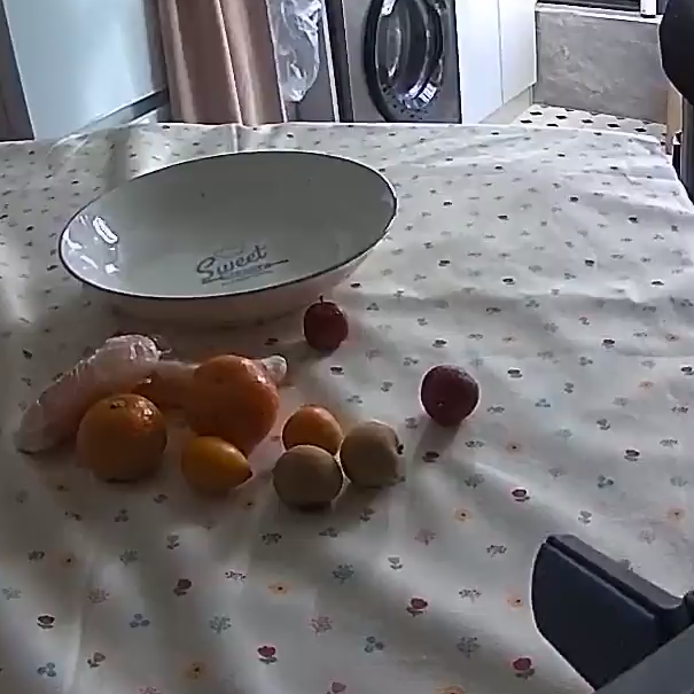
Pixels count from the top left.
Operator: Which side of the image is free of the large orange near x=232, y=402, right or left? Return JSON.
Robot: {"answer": "right"}
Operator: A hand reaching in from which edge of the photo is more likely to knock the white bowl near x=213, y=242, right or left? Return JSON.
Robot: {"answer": "left"}
